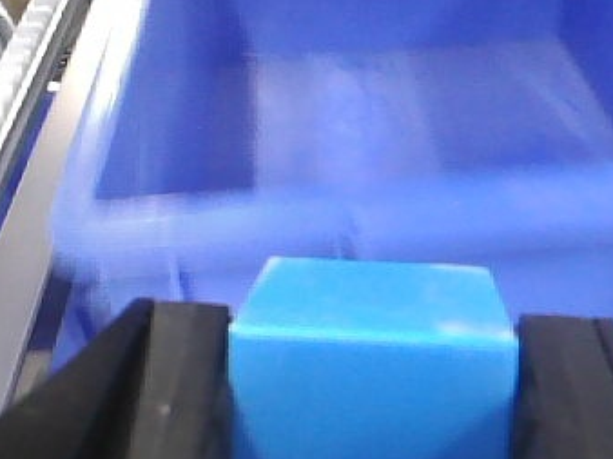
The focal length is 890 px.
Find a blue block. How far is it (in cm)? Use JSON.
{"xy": [374, 371], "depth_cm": 10.2}
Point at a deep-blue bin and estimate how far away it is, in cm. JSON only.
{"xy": [486, 60], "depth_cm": 77.1}
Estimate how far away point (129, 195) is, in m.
0.41
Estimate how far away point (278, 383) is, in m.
0.10
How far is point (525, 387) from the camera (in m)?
0.10
